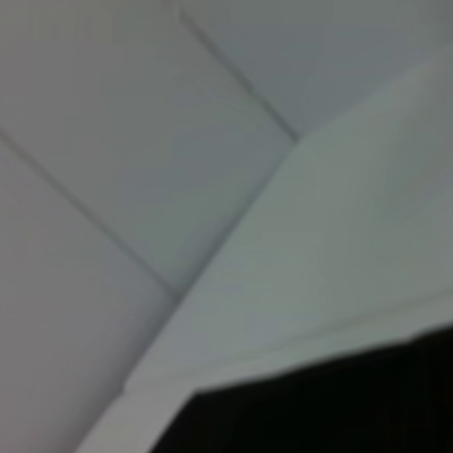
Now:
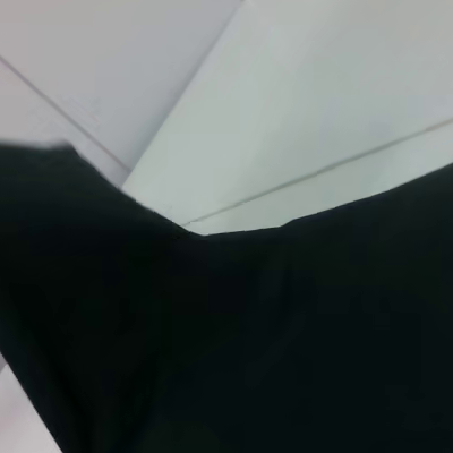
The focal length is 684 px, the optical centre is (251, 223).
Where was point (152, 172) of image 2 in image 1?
[205, 296]
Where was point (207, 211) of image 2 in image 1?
[261, 340]
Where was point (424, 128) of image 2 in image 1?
out of view
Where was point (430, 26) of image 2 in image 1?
out of view
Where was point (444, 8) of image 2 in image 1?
out of view
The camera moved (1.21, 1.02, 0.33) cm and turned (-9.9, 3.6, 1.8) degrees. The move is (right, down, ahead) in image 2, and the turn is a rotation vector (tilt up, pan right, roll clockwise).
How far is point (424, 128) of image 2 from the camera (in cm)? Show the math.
Match in image 1: out of view, so can't triangulate
Estimated depth ≈ 47.5 cm
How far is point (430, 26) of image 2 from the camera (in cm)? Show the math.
Match in image 1: out of view, so can't triangulate
Estimated depth ≈ 57.8 cm
